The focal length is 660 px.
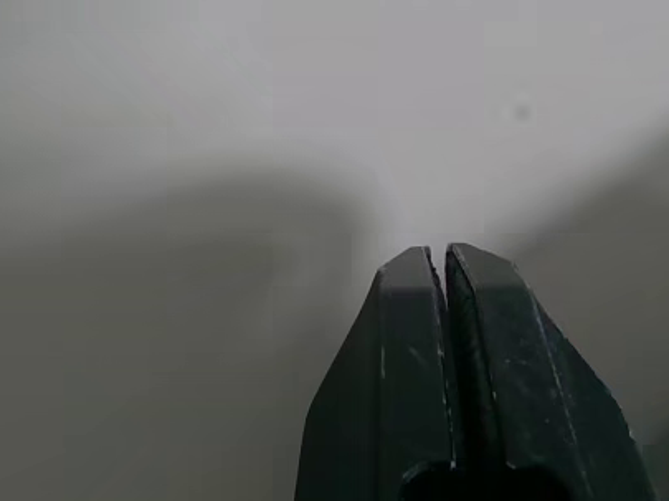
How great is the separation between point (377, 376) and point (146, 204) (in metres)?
0.054

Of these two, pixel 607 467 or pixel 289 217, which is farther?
pixel 289 217

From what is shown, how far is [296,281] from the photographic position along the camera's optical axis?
0.110 m

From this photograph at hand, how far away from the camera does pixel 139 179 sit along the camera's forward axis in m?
0.105

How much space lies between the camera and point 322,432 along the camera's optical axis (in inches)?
2.60

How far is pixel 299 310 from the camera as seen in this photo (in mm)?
109

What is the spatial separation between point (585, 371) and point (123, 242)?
7.0 centimetres

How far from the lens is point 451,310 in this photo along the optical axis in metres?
0.080

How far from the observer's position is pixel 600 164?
13.5 cm

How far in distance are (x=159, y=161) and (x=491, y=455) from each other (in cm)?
7.0

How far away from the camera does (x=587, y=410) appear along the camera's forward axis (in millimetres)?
64

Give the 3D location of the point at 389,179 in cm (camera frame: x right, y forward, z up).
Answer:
(1.0, 11.7, 1.3)

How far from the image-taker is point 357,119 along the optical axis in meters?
0.117

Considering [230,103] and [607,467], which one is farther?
[230,103]

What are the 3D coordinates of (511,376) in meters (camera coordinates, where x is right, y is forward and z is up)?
(0.018, 0.066, -0.013)

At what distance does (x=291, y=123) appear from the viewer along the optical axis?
11.3 centimetres

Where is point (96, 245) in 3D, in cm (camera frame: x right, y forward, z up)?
(-3.6, 10.2, 0.1)

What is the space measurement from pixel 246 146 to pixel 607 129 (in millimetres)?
80

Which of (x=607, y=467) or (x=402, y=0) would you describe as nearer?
(x=607, y=467)
